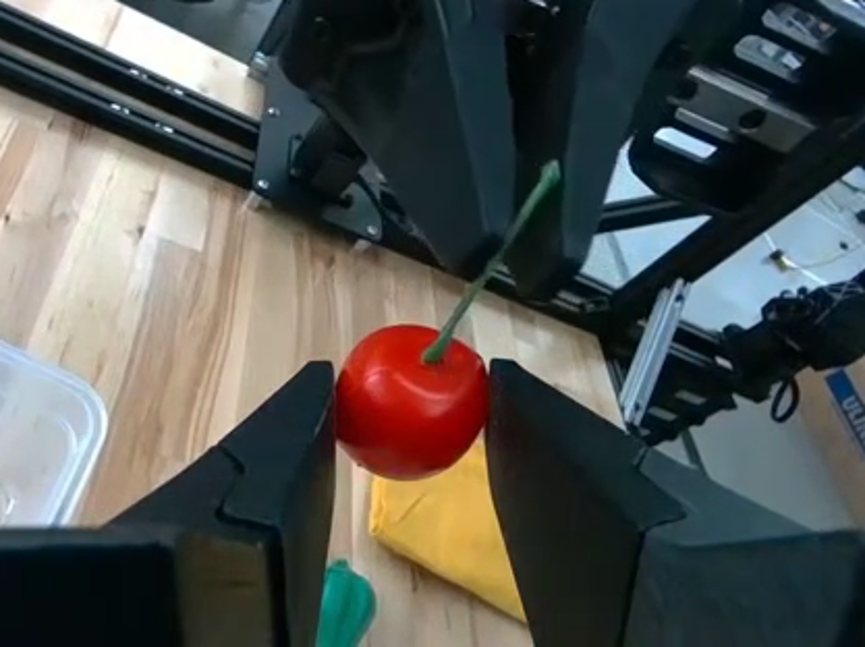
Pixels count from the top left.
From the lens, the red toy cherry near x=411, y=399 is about 10 cm away.
